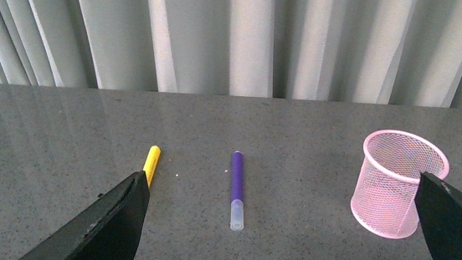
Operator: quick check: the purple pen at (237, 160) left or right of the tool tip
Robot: Left.
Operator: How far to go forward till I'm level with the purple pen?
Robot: 12.0 inches.
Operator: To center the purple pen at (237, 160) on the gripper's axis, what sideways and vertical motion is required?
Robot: 0.9 inches to the left, then 9.0 inches down.
